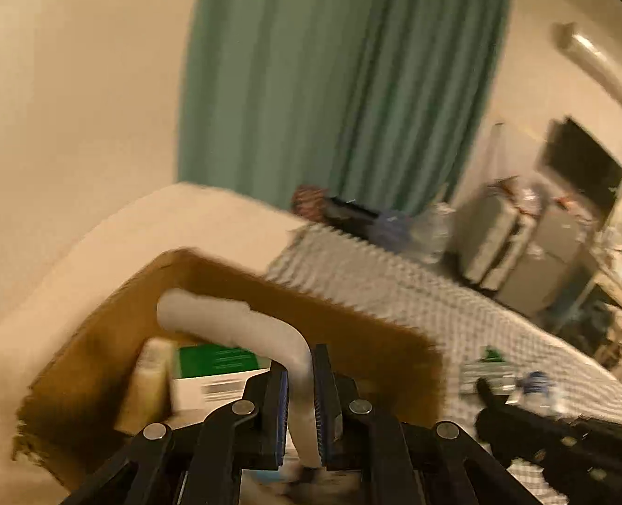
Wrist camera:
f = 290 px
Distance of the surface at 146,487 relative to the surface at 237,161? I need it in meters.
0.957

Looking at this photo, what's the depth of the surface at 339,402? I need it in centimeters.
7.9

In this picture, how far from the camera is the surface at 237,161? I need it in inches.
35.5

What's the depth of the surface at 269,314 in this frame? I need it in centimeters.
25.8

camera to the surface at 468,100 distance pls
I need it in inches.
60.0

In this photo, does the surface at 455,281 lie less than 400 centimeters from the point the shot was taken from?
yes

